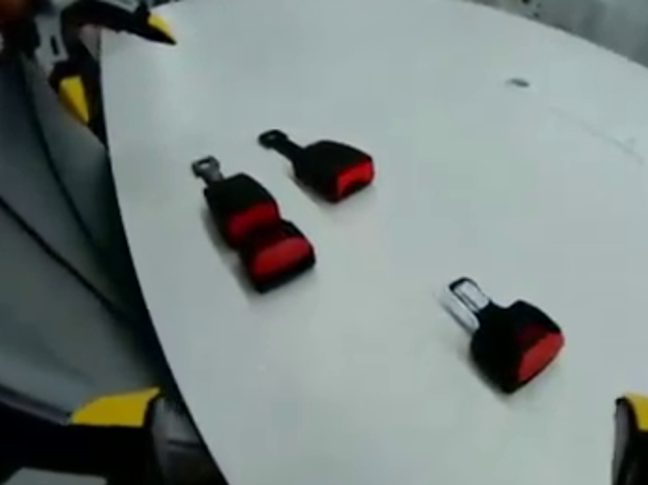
Question: Distance from camera: which is greater, the surface at [647, 229] or the surface at [429, 364]? Format: JSON
Answer: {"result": "surface at [647, 229]"}

Question: What distance is the surface at [540, 47] from the camera at, in mm? Format: JSON
Answer: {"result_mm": 722}

Question: Depth of the surface at [323, 176] from the viewer, in mm? Format: JSON
Answer: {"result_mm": 348}

Question: Please tell me whether the surface at [495, 171] or the surface at [377, 448] is farther from the camera. Format: JSON
Answer: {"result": "surface at [495, 171]"}

